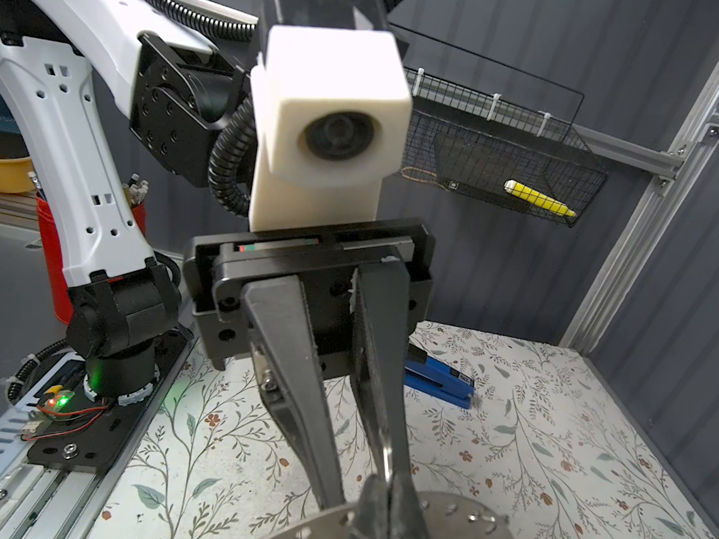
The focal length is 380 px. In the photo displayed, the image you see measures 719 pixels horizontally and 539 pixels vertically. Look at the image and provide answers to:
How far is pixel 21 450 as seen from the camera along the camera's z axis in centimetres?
37.7

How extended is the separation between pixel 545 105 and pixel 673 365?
0.460 meters

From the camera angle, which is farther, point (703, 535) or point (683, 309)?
point (683, 309)

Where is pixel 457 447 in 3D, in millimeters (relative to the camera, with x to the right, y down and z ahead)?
(130, 220, 482)

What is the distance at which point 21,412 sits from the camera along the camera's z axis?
16.09 inches

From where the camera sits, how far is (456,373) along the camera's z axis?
0.552 metres

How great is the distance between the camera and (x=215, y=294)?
0.460 feet

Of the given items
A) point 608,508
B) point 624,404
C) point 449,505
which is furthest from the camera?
point 624,404

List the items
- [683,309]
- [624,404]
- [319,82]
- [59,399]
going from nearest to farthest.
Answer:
[319,82], [59,399], [683,309], [624,404]

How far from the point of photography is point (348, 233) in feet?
0.553

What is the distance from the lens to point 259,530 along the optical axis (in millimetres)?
356

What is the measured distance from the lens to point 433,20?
22.15 inches

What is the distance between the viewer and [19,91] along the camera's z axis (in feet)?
1.101

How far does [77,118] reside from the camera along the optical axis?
0.357 meters

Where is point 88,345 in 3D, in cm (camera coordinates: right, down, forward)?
(-25.4, 6.9, 37.9)

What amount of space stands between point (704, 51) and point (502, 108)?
1.111 ft

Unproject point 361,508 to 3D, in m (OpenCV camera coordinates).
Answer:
(0.001, 0.047, 0.078)

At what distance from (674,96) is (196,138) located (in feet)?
2.467

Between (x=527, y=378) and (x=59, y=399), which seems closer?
(x=59, y=399)

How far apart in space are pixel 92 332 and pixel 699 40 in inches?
35.45

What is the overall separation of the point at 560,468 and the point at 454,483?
16.7cm

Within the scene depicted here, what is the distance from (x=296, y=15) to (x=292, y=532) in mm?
114

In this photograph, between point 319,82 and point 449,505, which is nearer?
point 319,82
